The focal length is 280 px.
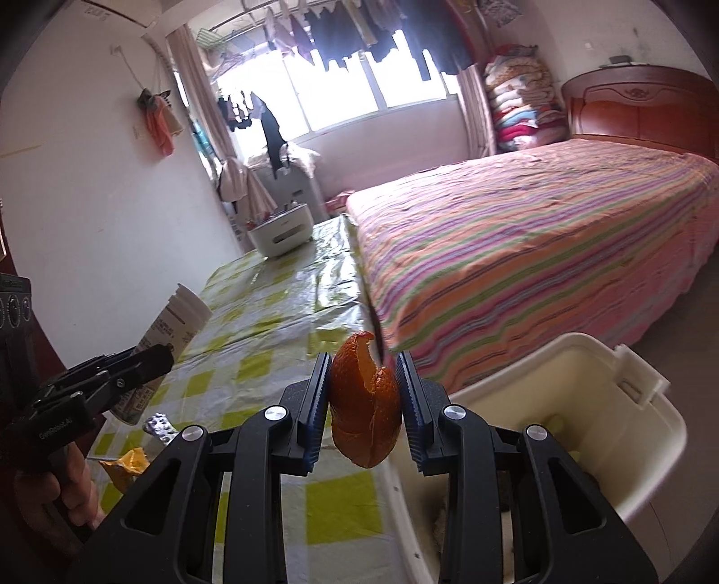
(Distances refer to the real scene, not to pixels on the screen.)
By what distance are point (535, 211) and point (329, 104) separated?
100.81 inches

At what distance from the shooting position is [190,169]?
1.263 metres

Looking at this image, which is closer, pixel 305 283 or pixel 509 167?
pixel 305 283

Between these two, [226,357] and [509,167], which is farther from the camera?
[509,167]

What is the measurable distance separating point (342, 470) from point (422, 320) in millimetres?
233

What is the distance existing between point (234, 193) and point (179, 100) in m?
0.801

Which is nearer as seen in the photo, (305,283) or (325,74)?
(305,283)

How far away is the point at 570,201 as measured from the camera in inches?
18.53

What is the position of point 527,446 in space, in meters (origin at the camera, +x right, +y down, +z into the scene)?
(0.051, 0.047, 0.064)

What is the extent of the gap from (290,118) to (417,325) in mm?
2715

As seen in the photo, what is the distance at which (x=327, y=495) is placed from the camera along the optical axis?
166mm

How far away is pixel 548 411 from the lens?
0.219m

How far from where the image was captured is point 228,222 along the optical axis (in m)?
1.642

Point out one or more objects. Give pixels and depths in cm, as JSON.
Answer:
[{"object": "counter", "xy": [251, 359], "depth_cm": 37.6}, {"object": "blister pack", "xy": [159, 426], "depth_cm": 25.7}]

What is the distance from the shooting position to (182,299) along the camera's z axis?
16.0cm

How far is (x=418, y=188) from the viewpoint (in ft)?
3.414

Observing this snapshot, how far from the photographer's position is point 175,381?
1.280 ft

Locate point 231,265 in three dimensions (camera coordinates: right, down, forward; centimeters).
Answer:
(-53.4, -11.7, 103.4)
